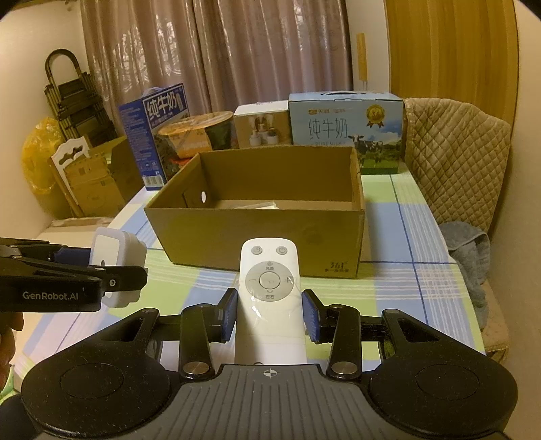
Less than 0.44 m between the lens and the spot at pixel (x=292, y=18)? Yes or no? no
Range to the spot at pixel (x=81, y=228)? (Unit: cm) about 116.0 cm
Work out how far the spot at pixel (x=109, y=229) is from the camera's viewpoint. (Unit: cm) about 18.5 cm
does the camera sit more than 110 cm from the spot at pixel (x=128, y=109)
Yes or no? no
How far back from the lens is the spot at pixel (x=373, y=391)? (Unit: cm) about 4.7 cm
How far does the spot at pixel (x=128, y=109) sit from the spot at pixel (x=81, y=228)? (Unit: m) about 0.993 m
